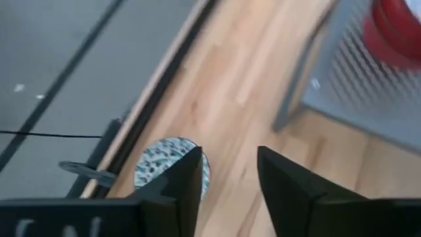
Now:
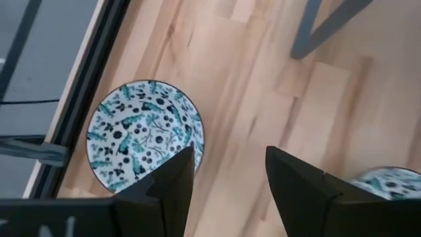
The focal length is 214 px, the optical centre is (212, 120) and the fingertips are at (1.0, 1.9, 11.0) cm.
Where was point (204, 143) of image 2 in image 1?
[209, 182]
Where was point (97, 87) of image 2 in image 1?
[140, 136]
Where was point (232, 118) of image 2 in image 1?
[230, 167]
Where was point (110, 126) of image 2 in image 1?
[149, 164]
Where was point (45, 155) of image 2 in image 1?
[99, 177]
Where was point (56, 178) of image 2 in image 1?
[104, 195]
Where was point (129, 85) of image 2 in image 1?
[166, 139]
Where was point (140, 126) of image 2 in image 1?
[167, 166]
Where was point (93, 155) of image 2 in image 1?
[137, 181]
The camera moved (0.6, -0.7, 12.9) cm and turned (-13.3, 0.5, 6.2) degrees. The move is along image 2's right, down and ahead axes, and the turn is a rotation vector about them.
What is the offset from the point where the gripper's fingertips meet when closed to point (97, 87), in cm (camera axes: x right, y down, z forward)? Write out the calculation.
In image 1: (140, 136)
Lens distortion: small
With the camera's turn undone = (140, 136) rotated by (13.3, -0.5, -6.2) degrees = (137, 94)
Parallax in x = 137 - 97 = 40 px
Pixels from centre = 137 - 212 = -75 px
Depth = (focal length * move right - pixels from centre * move ahead) / parallax = (214 * 0.6 - (-75) * 12.9) / 40 = (128.4 - (-967.5)) / 40 = 1095.9 / 40 = 27.4 cm
Right of the camera = (x - centre x) * depth / focal length = (97 - 212) * 27.4 / 214 = -14.7 cm
Down from the camera = (y - centre y) * depth / focal length = (87 - 120) * 27.4 / 214 = -4.2 cm
From the fingertips = (right, down, depth) - fingertips = (-14.7, -4.2, 27.4) - (1.0, 1.9, 11.0) = (-15.7, -6.1, 16.4) cm
Between the fingers? no
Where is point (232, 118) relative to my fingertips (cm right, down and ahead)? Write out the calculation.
In image 1: (230, 167)
Lens distortion: small
With the camera's turn undone = (230, 167) rotated by (13.3, -0.5, -6.2) degrees = (230, 115)
Parallax in y = 115 - 118 = -3 px, too small to triangulate
Depth by eye ~ 25.8 cm
Right of the camera = (x - centre x) * depth / focal length = (232 - 212) * 25.8 / 214 = 2.4 cm
Down from the camera = (y - centre y) * depth / focal length = (118 - 120) * 25.8 / 214 = -0.2 cm
From the fingertips = (right, down, depth) - fingertips = (2.4, -0.2, 25.8) - (1.0, 1.9, 11.0) = (1.4, -2.1, 14.8) cm
Between the fingers? no
